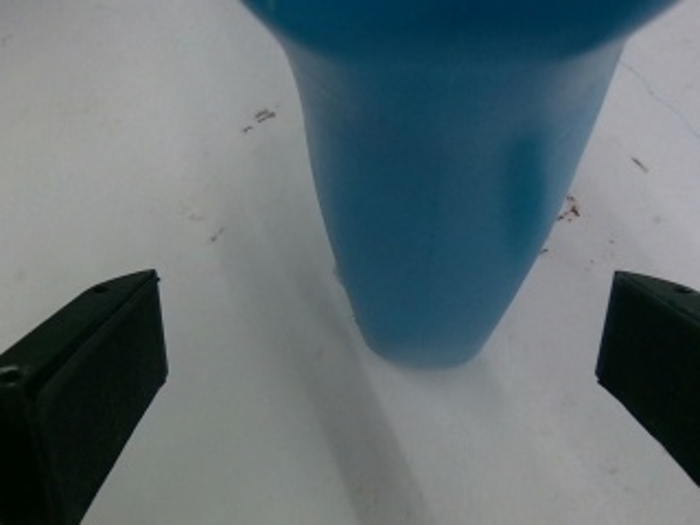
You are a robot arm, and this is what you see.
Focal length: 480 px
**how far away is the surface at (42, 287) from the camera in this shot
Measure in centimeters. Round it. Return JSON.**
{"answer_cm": 19}

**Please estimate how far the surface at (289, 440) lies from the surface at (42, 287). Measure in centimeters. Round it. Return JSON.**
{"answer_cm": 12}

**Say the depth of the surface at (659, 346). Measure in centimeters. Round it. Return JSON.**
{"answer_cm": 8}

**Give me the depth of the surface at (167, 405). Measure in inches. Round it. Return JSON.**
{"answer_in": 7}

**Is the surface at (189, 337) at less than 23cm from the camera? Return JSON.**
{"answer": true}

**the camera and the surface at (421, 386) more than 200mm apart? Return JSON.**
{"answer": false}

